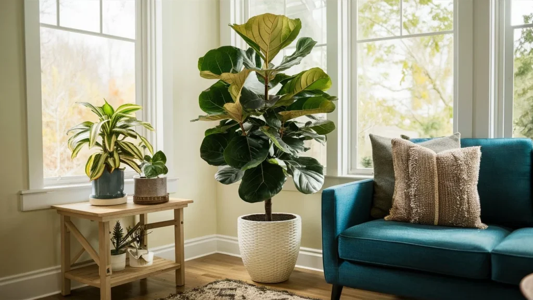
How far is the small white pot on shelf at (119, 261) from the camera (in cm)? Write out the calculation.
Endpoints: (118, 253), (118, 271)
Real span ≈ 10.3 cm
Span in pixels = 271 − 253 = 18 px
Focal length ≈ 460 px
Distance from the camera = focal length × real span ÷ span in pixels = 460 × 10.3 ÷ 18 = 263.2 cm
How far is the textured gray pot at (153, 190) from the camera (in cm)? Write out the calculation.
Endpoints: (133, 193), (169, 193)
Real span ≈ 22.1 cm
Span in pixels = 169 − 133 = 36 px
Distance from the camera = focal length × real span ÷ span in pixels = 460 × 22.1 ÷ 36 = 282.4 cm
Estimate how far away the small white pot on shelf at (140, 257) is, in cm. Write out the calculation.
Endpoints: (128, 257), (153, 257)
Real span ≈ 15.2 cm
Span in pixels = 153 − 128 = 25 px
Distance from the camera = focal length × real span ÷ span in pixels = 460 × 15.2 ÷ 25 = 279.7 cm
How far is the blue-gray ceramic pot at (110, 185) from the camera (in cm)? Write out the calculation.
Endpoints: (92, 182), (124, 182)
Real span ≈ 19.1 cm
Span in pixels = 124 − 92 = 32 px
Distance from the camera = focal length × real span ÷ span in pixels = 460 × 19.1 ÷ 32 = 274.6 cm
